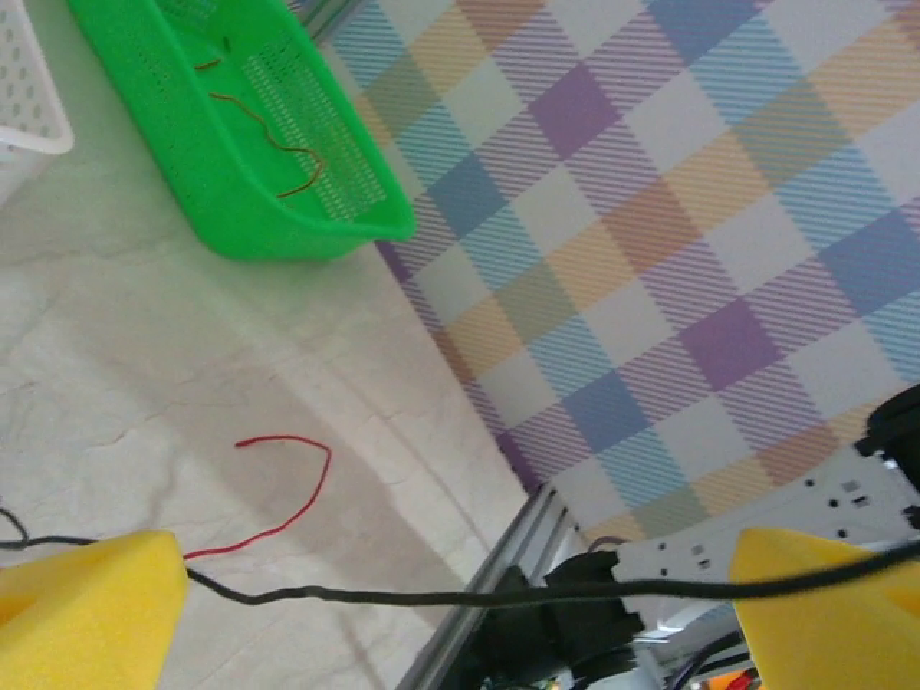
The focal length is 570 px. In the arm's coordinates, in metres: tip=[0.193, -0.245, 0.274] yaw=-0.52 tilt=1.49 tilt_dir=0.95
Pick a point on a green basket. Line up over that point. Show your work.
Green basket: at (245, 201)
Going straight down, the gripper lands: below the image
Gap right in the image ≈ -0.054 m
Gap up in the image ≈ 0.360 m
Image right, in the arm's axes = (cos(yaw), sin(yaw)) = (cos(-0.52), sin(-0.52)) = (0.868, -0.497)
Image up, in the arm's axes = (-sin(yaw), cos(yaw)) = (0.497, 0.868)
Move = gap right × image right + gap up × image up = -0.054 × (0.868, -0.497) + 0.360 × (0.497, 0.868) = (0.132, 0.339) m
New position = tip + move = (0.193, -0.245) + (0.132, 0.339) = (0.325, 0.094) m
Length of the move = √(0.132² + 0.339²) = 0.364 m
Lined up before moving (within 0.02 m)? 0.364 ≥ 0.02, so no
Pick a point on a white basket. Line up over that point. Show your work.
White basket: at (26, 86)
Going straight down, the gripper lands: below the image
Gap right in the image ≈ -0.183 m
Gap up in the image ≈ 0.301 m
Image right, in the arm's axes = (cos(yaw), sin(yaw)) = (cos(-0.52), sin(-0.52)) = (0.868, -0.497)
Image up, in the arm's axes = (-sin(yaw), cos(yaw)) = (0.497, 0.868)
Move = gap right × image right + gap up × image up = -0.183 × (0.868, -0.497) + 0.301 × (0.497, 0.868) = (-0.009, 0.352) m
New position = tip + move = (0.193, -0.245) + (-0.009, 0.352) = (0.184, 0.107) m
Length of the move = √((-0.009)² + 0.352²) = 0.352 m
Lined up before moving (within 0.02 m)? 0.352 ≥ 0.02, so no
